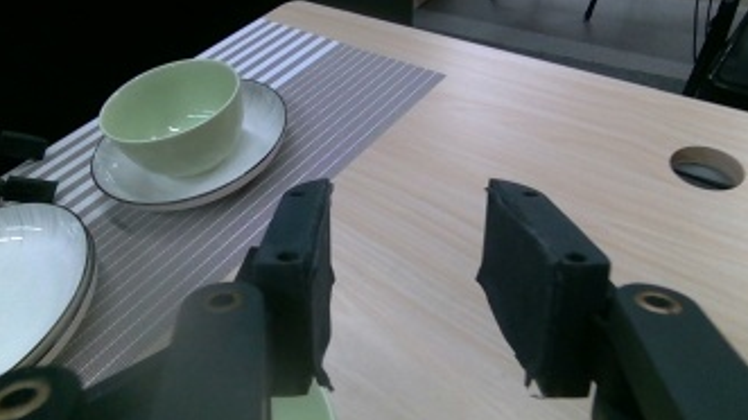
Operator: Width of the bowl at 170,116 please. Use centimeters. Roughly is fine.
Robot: about 12 cm
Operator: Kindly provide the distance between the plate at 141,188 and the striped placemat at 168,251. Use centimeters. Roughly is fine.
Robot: about 8 cm
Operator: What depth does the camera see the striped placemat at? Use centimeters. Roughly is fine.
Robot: about 39 cm
